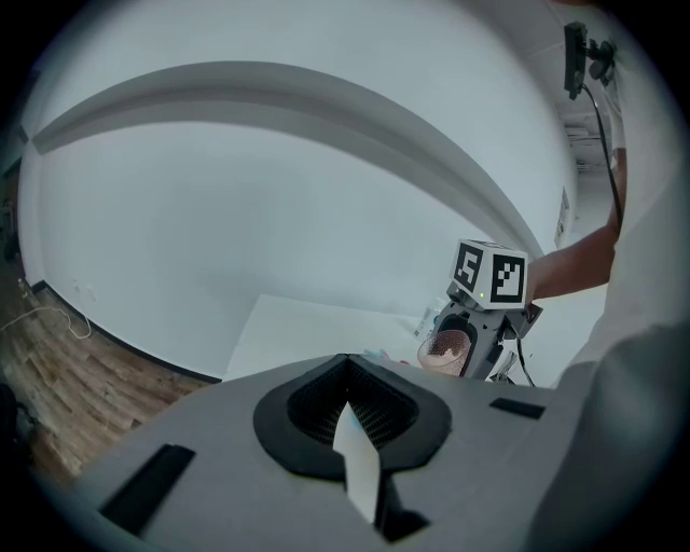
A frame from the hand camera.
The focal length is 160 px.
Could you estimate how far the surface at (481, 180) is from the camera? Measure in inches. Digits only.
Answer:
20.9
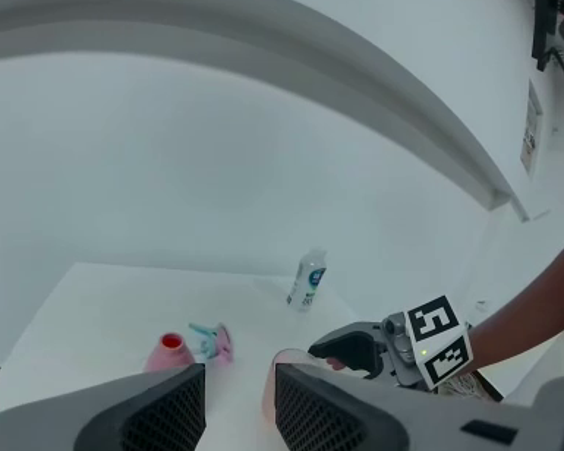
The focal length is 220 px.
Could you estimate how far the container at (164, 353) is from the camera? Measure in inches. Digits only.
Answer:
6.9
